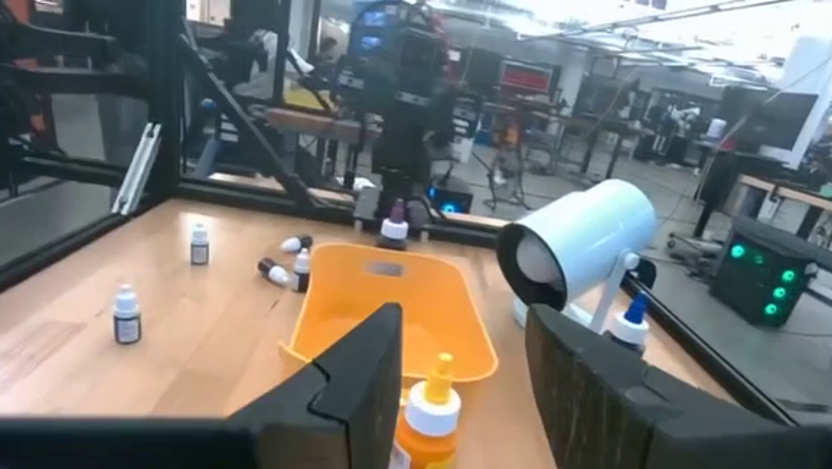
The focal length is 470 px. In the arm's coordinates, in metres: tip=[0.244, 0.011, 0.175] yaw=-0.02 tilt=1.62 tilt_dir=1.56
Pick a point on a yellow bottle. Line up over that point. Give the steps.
Yellow bottle: pixel (428, 419)
Where the gripper would land: below the image
Error right in the image: about 0.010 m
Error up in the image: about 0.095 m
Image right, in the arm's axes = (cos(yaw), sin(yaw)) = (cos(-0.02), sin(-0.02)) = (1.000, -0.020)
Image up, in the arm's axes = (-sin(yaw), cos(yaw)) = (0.020, 1.000)
Move = error right * image right + error up * image up = 0.010 * (1.000, -0.020) + 0.095 * (0.020, 1.000) = (0.012, 0.095) m
New position = tip + move = (0.244, 0.011) + (0.012, 0.095) = (0.256, 0.106) m
Distance to move = sqrt(0.012^2 + 0.095^2) = 0.096 m
Already lined up (within 0.02 m)? 0.096 >= 0.02, so no
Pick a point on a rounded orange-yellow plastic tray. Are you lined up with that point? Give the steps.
Rounded orange-yellow plastic tray: pixel (365, 276)
Where the gripper would land: below the image
Error right in the image: about -0.045 m
Error up in the image: about 0.322 m
Image right, in the arm's axes = (cos(yaw), sin(yaw)) = (cos(-0.02), sin(-0.02)) = (1.000, -0.020)
Image up, in the arm's axes = (-sin(yaw), cos(yaw)) = (0.020, 1.000)
Move = error right * image right + error up * image up = -0.045 * (1.000, -0.020) + 0.322 * (0.020, 1.000) = (-0.039, 0.323) m
New position = tip + move = (0.244, 0.011) + (-0.039, 0.323) = (0.205, 0.334) m
Distance to move = sqrt((-0.039)^2 + 0.323^2) = 0.325 m
Lined up (within 0.02 m)? 0.325 >= 0.02, so no
